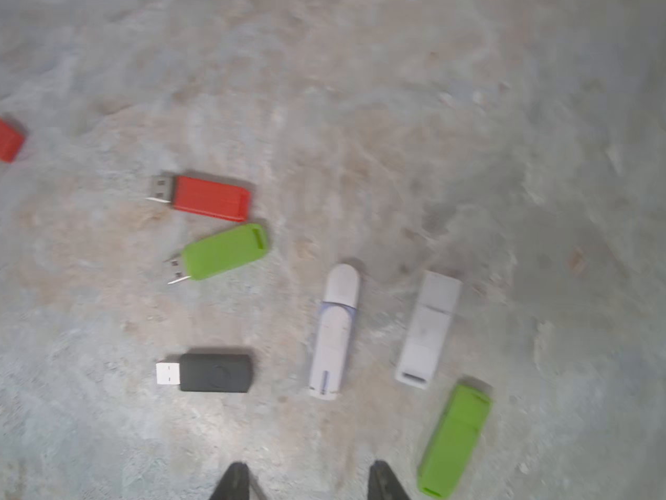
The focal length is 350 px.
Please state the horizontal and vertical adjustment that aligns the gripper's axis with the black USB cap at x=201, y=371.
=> Left 0.060 m; down 0.044 m.
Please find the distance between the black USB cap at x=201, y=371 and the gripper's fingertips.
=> Around 0.117 m.
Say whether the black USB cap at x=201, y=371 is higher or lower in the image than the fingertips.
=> Higher.
